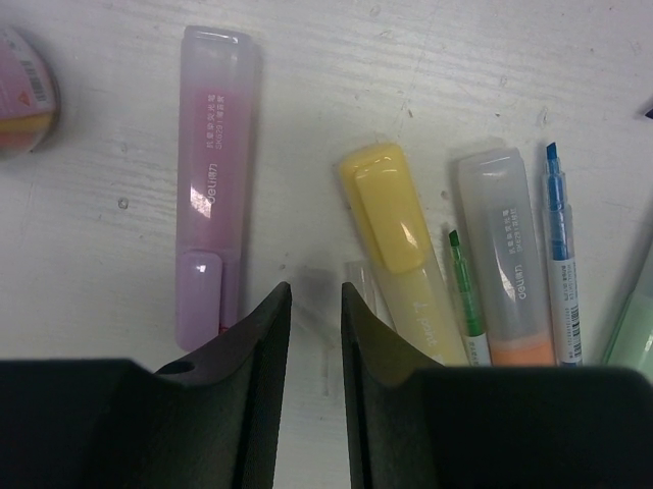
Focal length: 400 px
(1) Tell me whether the point at 141,194 is closer to the camera than the point at 266,443. (yes/no)
Solution: No
(2) Measure the straight-line distance from the point at 461,362 to the point at 266,443. In cm, please.
Solution: Approximately 9 cm
(3) Camera distance of the point at 366,78, in cm?
Solution: Approximately 14 cm
(4) Work out how far the point at 23,109 is from the camera's viewpoint. In cm, please.
Solution: Approximately 12 cm
(5) The point at 162,21 and the point at 461,362: which of them is farther from the lens?
Solution: The point at 461,362
(6) What distance separates the point at 266,84 from the point at 162,21, in cm?
Solution: Approximately 4 cm
(7) How far away from the viewer does the point at 266,84 sit, in cm?
Solution: Approximately 14 cm
